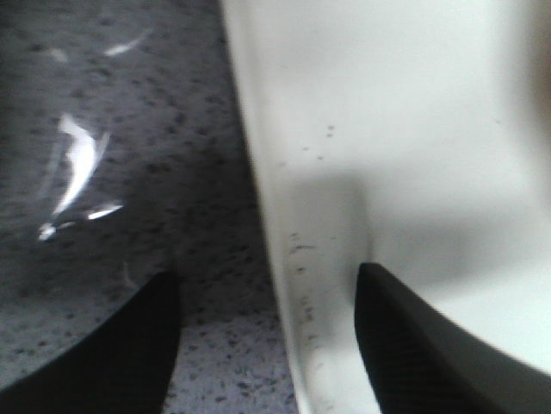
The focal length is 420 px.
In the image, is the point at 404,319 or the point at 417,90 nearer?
the point at 404,319

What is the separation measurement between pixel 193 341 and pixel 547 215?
0.362 feet

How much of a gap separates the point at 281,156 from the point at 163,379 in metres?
0.063

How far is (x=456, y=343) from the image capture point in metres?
0.078

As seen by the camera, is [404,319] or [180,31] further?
[180,31]

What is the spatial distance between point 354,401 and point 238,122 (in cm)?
9.3

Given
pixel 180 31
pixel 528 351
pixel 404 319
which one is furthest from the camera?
pixel 528 351

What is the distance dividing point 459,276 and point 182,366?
8.7 centimetres

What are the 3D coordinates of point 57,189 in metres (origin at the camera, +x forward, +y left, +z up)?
(0.114, 0.055, 0.000)

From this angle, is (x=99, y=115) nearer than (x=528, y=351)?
Yes

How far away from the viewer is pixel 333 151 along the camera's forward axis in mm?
116

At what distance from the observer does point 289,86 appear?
4.39 inches

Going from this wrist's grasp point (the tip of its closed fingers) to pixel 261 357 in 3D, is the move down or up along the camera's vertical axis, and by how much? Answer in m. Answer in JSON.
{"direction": "down", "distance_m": 0.021}

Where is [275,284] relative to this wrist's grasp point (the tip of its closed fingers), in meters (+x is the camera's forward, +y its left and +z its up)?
(0.001, -0.003, 0.003)

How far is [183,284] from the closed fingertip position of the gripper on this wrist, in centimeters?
2.3

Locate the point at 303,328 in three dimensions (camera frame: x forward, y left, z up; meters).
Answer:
(0.126, -0.012, -0.041)

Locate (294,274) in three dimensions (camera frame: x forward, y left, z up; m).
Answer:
(0.122, -0.009, -0.025)

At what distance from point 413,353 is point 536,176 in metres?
0.073

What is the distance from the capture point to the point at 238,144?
0.115 m

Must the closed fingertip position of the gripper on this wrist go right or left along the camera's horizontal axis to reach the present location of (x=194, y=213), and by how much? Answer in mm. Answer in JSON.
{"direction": "left", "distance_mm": 20}

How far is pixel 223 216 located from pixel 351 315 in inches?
1.91

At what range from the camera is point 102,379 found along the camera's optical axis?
69 millimetres

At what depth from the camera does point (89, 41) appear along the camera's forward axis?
0.351ft

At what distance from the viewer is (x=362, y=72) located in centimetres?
11.2

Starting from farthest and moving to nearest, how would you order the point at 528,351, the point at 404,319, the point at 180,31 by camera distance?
the point at 528,351 → the point at 180,31 → the point at 404,319

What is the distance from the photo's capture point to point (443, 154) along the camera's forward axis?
0.390 ft

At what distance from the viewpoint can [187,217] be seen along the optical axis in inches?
4.65
